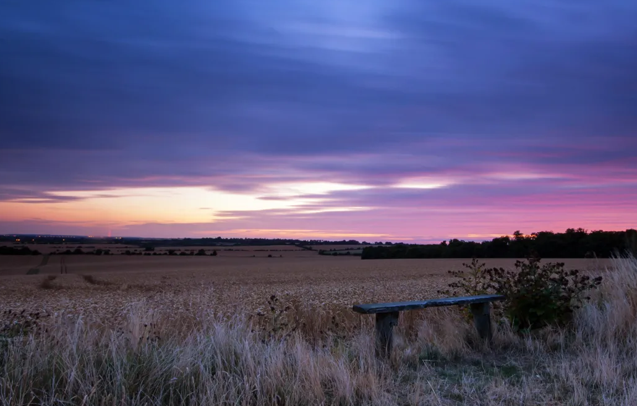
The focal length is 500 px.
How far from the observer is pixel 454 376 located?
546 centimetres

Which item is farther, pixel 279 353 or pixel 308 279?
pixel 308 279

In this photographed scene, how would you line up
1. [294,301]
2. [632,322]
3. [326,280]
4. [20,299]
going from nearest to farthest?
1. [632,322]
2. [294,301]
3. [20,299]
4. [326,280]

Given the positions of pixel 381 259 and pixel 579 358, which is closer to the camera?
pixel 579 358

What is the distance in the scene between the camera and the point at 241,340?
18.4 feet

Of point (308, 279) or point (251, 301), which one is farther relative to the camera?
point (308, 279)

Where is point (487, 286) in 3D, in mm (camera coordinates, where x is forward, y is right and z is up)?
(8902, 3039, -1507)

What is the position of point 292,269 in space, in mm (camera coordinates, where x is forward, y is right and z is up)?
(33522, -1678, -4375)

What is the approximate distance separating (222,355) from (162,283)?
18.9m

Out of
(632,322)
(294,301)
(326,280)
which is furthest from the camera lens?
(326,280)

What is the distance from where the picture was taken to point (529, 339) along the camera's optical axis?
670 cm

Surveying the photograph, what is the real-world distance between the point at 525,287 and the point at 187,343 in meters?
5.02

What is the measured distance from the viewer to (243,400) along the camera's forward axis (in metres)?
3.99

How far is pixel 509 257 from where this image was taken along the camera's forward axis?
145ft

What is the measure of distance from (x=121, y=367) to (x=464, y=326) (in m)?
5.18

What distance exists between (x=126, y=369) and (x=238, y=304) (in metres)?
6.49

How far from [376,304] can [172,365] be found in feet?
9.72

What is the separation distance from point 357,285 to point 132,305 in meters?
9.84

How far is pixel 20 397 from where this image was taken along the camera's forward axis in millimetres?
3908

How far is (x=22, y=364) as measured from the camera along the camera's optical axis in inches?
173

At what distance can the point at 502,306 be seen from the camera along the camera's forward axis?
8.56 m

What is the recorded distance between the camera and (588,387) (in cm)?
478

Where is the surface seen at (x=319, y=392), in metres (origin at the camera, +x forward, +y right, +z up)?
(4.24, 0.01, -1.57)
